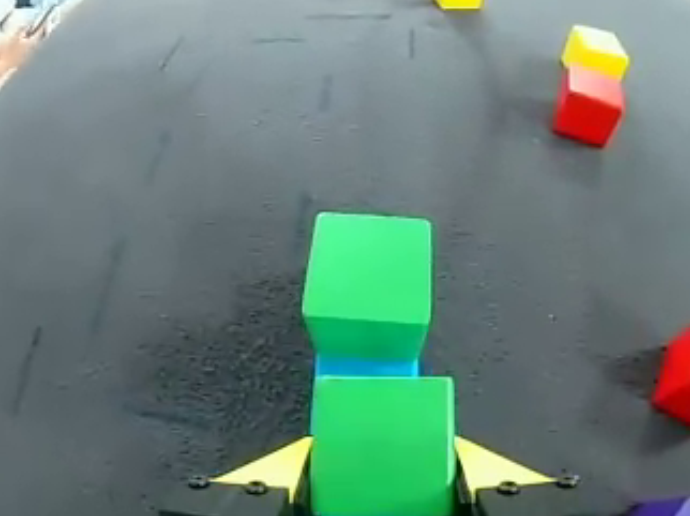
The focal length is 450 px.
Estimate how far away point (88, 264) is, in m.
0.178
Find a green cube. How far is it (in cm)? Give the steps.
Position in the image: (382, 429)
Opposite edges: (313, 448), (453, 448)
Apparent size = 453 - 313 = 140 px
True size ≈ 2.8 cm
Depth = focal length · true size / apparent size = 450 · 2.8 / 140 = 9.0 cm
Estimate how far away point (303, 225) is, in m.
0.190
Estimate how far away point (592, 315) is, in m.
0.171
